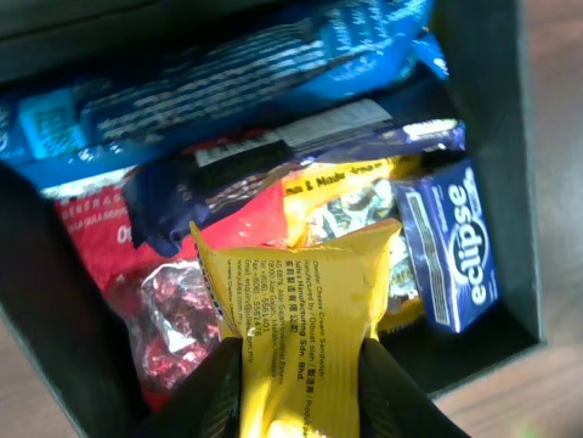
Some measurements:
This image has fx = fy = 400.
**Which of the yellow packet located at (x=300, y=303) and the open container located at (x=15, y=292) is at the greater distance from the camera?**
the open container

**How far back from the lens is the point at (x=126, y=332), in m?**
0.201 metres

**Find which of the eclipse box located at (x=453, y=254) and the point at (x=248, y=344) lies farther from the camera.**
the eclipse box located at (x=453, y=254)

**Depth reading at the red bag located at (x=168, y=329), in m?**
0.170 metres

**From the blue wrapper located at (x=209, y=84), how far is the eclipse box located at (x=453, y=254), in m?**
0.125 metres

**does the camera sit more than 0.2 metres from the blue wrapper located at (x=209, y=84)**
no

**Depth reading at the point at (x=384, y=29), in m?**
0.143 metres

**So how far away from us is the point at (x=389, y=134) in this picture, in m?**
0.149 metres

